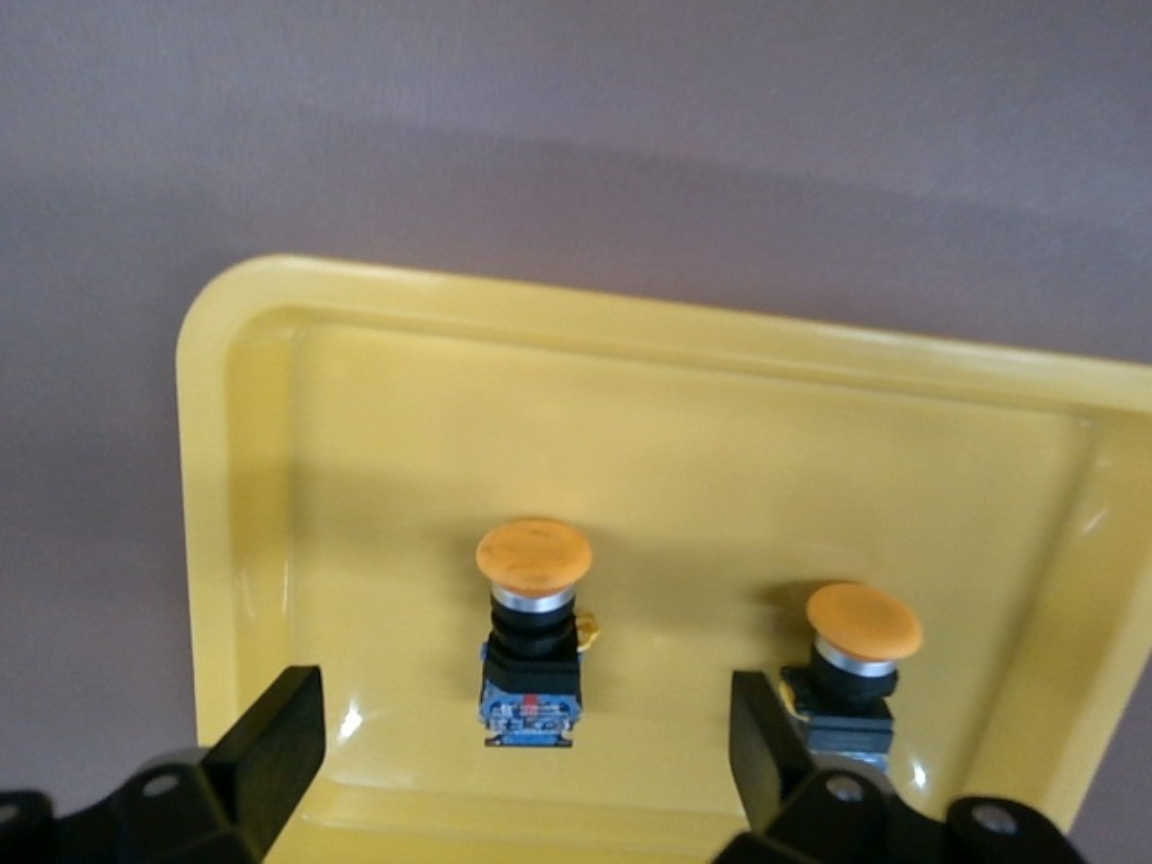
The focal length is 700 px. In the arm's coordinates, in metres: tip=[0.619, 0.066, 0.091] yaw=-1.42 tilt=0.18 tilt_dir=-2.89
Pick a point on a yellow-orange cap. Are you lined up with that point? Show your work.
Yellow-orange cap: at (533, 557)
Going straight down, the gripper lands at: (541, 555)
Gap right in the image: about -0.003 m
Gap up in the image: about -0.002 m
Image right, in the arm's axes = (cos(yaw), sin(yaw)) = (cos(-1.42), sin(-1.42)) = (0.150, -0.989)
Image up, in the arm's axes = (-sin(yaw), cos(yaw)) = (0.989, 0.150)
Move = gap right * image right + gap up * image up = -0.003 * (0.150, -0.989) + (-0.002) * (0.989, 0.150) = (-0.002, 0.003) m
New position = tip + move = (0.619, 0.066) + (-0.002, 0.003) = (0.617, 0.069) m
Distance to move = sqrt((-0.002)^2 + 0.003^2) = 0.004 m
Lined up (within 0.02 m)? 0.004 < 0.02, so yes
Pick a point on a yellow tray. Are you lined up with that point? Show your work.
Yellow tray: at (742, 459)
Going straight down, the gripper lands at: (541, 555)
Gap right in the image: about 0.071 m
Gap up in the image: about 0.025 m
Image right, in the arm's axes = (cos(yaw), sin(yaw)) = (cos(-1.42), sin(-1.42)) = (0.150, -0.989)
Image up, in the arm's axes = (-sin(yaw), cos(yaw)) = (0.989, 0.150)
Move = gap right * image right + gap up * image up = 0.071 * (0.150, -0.989) + 0.025 * (0.989, 0.150) = (0.035, -0.066) m
New position = tip + move = (0.619, 0.066) + (0.035, -0.066) = (0.654, 0.000) m
Distance to move = sqrt(0.035^2 + (-0.066)^2) = 0.075 m
Lined up (within 0.02 m)? 0.075 >= 0.02, so no
